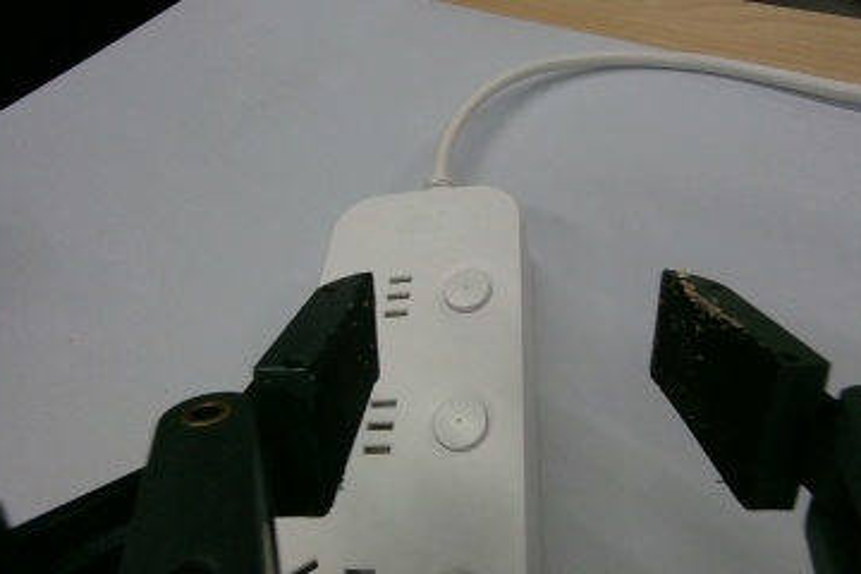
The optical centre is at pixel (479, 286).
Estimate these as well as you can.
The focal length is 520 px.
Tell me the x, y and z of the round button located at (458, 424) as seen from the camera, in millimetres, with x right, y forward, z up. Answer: (-6, 134, -36)
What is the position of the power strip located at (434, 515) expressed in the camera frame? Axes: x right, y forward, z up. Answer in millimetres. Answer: (-11, 122, -54)
